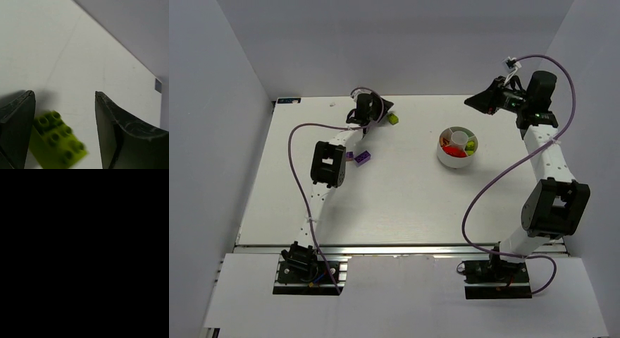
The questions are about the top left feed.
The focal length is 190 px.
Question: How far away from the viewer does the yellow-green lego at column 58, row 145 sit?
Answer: 13.5 centimetres.

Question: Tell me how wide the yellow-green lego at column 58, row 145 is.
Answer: Maybe 4.3 centimetres.

